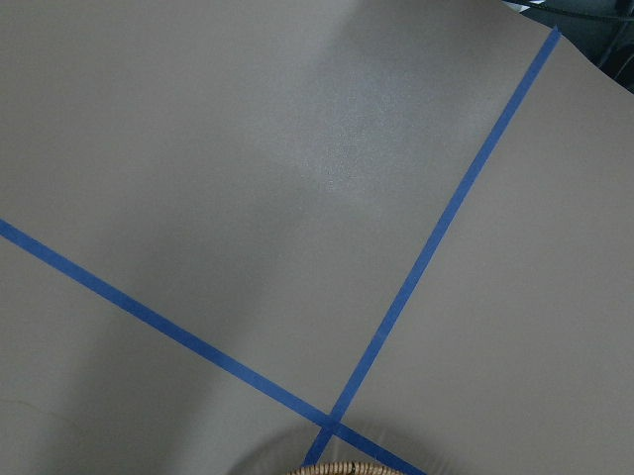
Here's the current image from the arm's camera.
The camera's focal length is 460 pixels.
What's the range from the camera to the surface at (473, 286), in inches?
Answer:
15.1 in
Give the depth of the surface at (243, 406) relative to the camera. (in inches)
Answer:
13.5 in
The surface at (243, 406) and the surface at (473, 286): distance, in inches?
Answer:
8.2 in
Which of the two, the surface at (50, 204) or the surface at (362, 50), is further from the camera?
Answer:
the surface at (362, 50)
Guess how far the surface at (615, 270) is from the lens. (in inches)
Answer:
15.9 in
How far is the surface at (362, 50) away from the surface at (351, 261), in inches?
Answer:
7.2 in
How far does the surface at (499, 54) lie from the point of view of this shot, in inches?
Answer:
16.3 in
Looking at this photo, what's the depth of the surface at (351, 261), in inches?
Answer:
14.5 in
